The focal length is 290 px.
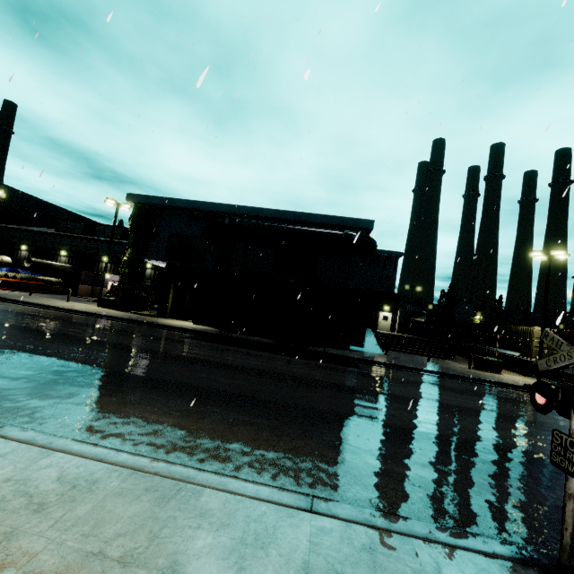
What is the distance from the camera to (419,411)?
9.98 m

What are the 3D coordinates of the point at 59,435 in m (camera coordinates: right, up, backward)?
(-4.06, -2.65, -5.12)

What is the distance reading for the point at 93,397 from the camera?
274 inches

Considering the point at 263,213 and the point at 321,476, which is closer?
the point at 321,476

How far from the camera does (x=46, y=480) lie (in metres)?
3.61

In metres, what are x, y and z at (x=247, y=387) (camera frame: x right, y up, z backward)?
(-1.34, -3.38, -9.62)

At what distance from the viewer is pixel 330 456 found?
5.87 m

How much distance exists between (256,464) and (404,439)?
4.17 m

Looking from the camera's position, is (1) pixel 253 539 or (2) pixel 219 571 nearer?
(2) pixel 219 571

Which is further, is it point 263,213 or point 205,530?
point 263,213

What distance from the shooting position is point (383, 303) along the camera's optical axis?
37.0 meters

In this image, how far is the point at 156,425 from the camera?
6035mm

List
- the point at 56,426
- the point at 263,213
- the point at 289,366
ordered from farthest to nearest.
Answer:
the point at 263,213, the point at 289,366, the point at 56,426

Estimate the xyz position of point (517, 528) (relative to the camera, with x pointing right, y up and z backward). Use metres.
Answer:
(3.61, -3.78, -4.48)

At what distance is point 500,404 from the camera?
12836mm

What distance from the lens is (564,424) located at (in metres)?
11.1

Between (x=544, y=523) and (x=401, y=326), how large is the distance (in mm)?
33181

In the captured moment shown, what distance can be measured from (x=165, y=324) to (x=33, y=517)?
63.4 ft

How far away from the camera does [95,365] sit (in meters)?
9.53

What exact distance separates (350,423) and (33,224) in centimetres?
6475

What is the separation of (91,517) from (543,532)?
6.45 meters

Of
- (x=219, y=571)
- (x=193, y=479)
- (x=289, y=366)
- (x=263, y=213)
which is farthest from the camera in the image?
(x=263, y=213)

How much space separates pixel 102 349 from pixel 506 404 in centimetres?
1784
